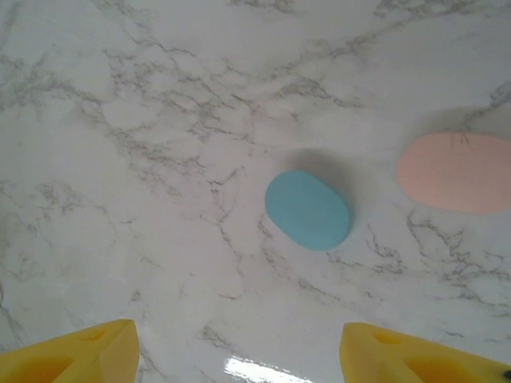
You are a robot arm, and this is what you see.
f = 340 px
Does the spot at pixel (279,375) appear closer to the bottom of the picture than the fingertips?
yes
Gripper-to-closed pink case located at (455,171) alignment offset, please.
11.1 cm to the right, 1.4 cm up
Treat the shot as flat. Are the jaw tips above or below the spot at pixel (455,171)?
below
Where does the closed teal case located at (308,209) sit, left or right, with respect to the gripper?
right
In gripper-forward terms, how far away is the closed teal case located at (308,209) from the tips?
12.0 cm
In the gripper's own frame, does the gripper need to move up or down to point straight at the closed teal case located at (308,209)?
down
